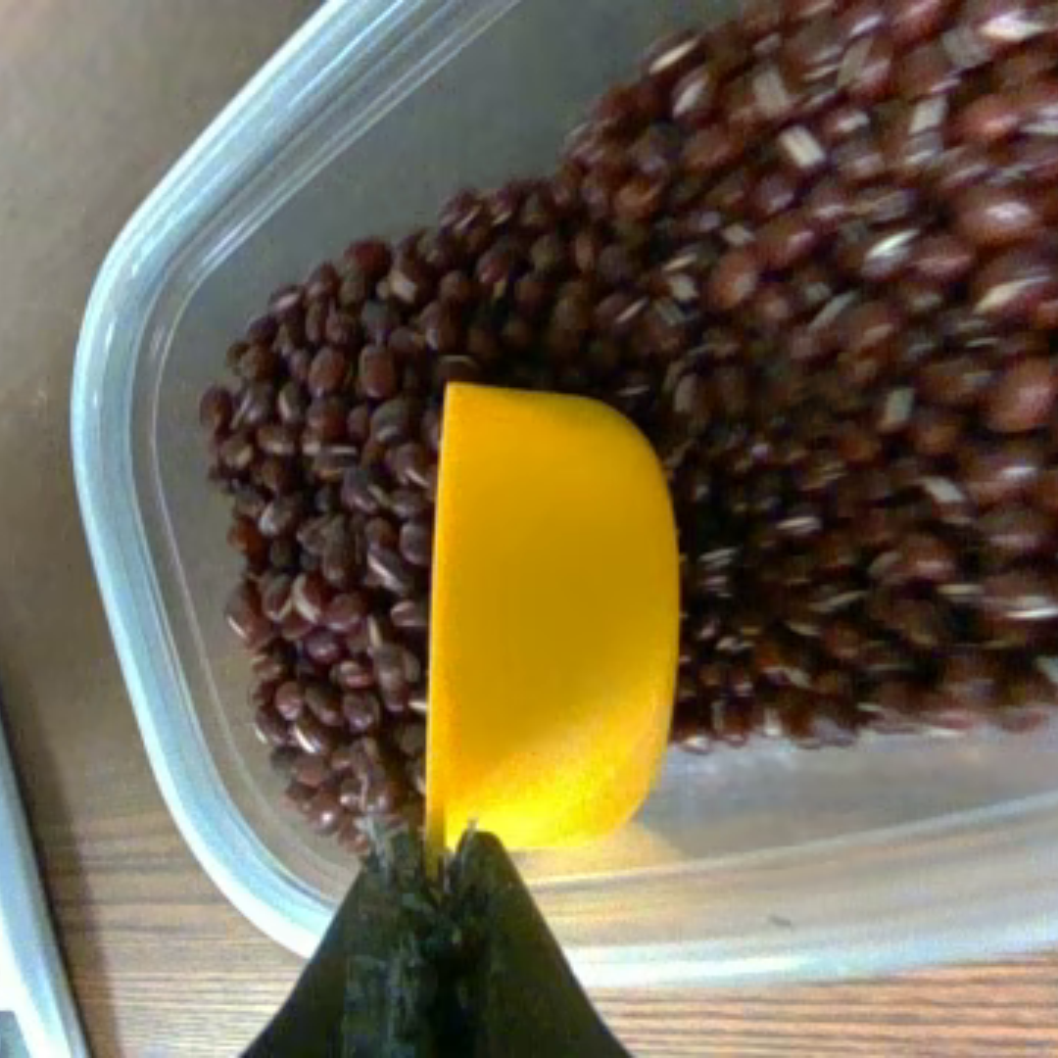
Question: Looking at this picture, how long is the bright yellow scoop?
Answer: 5.4 cm

